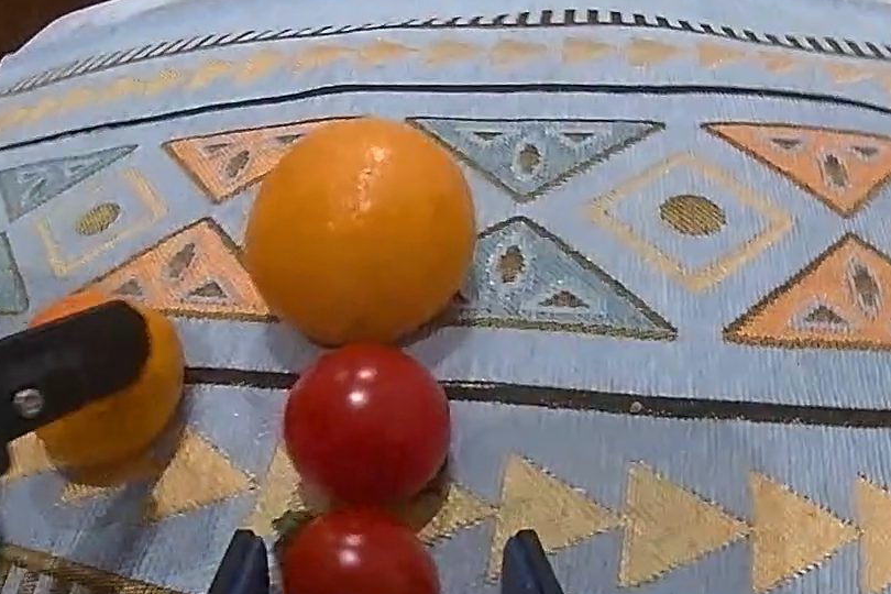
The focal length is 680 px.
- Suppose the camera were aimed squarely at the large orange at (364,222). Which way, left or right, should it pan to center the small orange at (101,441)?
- left
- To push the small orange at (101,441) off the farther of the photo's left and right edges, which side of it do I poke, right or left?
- left
